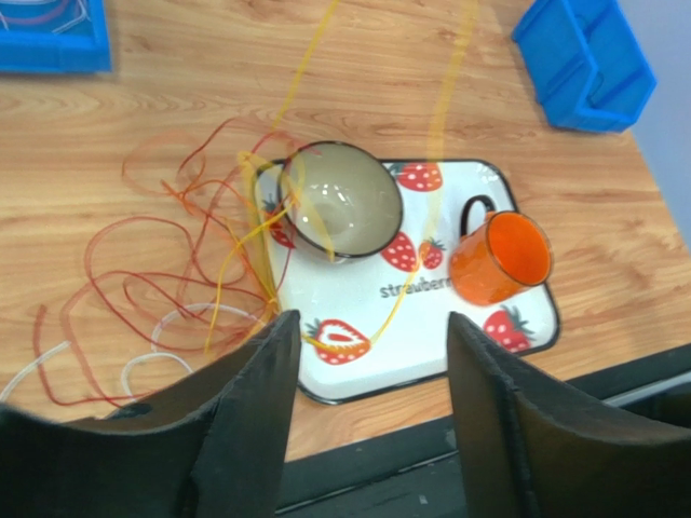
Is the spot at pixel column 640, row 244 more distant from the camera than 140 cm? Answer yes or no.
no

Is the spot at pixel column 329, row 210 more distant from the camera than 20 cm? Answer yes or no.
yes

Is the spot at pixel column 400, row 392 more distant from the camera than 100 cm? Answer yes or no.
no

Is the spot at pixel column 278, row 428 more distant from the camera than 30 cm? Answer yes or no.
no

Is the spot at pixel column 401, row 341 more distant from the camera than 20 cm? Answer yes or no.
yes

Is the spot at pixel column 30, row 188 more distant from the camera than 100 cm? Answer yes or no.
no

